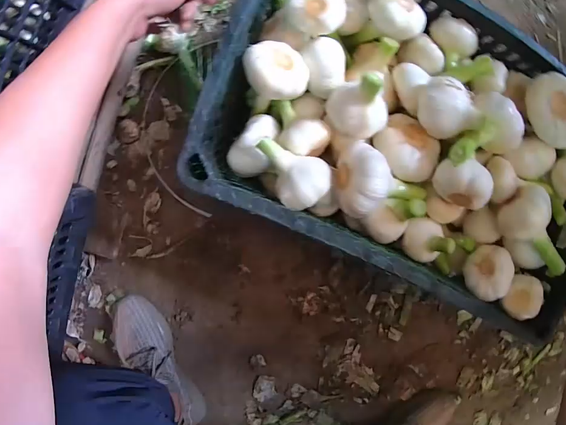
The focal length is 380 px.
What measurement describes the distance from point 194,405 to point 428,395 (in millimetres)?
410

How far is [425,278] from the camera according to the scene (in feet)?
1.054

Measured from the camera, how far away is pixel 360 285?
0.550 m

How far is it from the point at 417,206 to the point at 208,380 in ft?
1.472

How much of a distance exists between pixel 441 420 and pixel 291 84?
0.573m

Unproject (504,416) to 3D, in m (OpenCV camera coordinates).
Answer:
(0.471, 0.379, 0.583)

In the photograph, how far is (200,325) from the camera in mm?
560

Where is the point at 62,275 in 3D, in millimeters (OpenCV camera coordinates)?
(-290, 76, 431)

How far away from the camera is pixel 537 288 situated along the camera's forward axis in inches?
13.01

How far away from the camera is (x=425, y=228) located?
36.8cm

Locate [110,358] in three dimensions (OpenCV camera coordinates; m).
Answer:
(-0.307, 0.258, 0.586)

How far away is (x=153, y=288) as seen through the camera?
1.830 feet

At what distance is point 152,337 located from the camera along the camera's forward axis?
52.0 centimetres

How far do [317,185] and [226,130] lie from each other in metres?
0.114

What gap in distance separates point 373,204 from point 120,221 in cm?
36.4

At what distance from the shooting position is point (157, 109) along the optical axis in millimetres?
535

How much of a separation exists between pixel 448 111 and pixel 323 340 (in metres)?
0.398

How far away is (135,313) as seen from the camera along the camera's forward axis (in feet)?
1.738
